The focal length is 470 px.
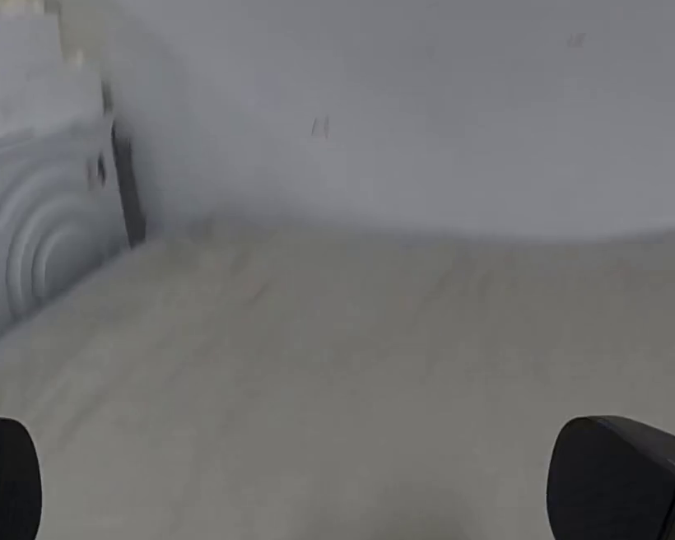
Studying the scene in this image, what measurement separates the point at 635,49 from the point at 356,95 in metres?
0.697

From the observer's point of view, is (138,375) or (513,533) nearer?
(513,533)

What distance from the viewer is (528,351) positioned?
0.676 metres

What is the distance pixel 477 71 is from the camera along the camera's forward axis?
3.250 ft

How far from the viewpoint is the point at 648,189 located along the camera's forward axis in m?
0.991

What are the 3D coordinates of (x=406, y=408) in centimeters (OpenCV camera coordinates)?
(9.1, 18.3, 59.8)

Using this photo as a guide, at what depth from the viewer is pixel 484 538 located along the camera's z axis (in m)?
0.415

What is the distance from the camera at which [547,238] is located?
1112mm

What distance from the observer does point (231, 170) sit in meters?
1.273

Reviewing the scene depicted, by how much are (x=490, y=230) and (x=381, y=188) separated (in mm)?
298

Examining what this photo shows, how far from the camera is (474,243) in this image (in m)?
1.063

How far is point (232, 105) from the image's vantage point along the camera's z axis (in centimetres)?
118.7

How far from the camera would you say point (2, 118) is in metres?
0.842

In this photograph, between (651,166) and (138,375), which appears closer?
(138,375)

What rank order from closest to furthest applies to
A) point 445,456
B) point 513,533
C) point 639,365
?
point 513,533 < point 445,456 < point 639,365

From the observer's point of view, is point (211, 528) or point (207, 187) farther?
point (207, 187)

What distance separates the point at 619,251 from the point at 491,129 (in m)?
0.416

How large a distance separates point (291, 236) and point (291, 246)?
6.3 centimetres

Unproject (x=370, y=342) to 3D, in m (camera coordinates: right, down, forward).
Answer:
(0.053, 0.116, 0.736)

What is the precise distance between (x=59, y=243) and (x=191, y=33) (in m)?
0.672

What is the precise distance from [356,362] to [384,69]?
2.347ft

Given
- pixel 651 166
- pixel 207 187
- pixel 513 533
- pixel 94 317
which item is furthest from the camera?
pixel 207 187

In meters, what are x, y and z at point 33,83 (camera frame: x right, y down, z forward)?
(-0.750, -0.438, 0.918)
